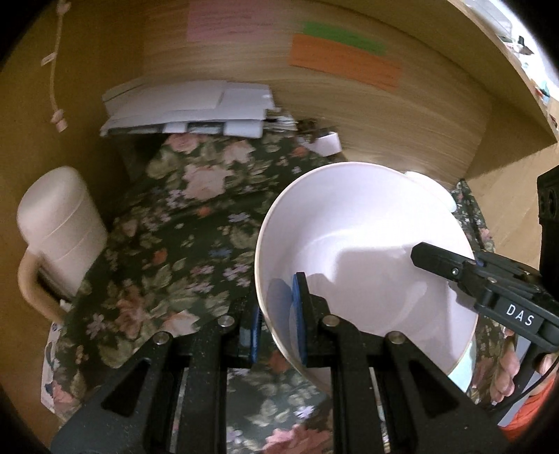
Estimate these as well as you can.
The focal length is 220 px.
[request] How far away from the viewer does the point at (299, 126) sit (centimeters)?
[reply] 32.9 cm
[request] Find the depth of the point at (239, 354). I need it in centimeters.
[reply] 6.4 cm
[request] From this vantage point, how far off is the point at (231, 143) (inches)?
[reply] 9.0 in
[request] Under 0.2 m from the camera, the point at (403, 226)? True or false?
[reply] True
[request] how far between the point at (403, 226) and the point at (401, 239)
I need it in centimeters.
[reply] 1.1 cm
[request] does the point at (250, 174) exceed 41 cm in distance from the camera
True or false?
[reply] False
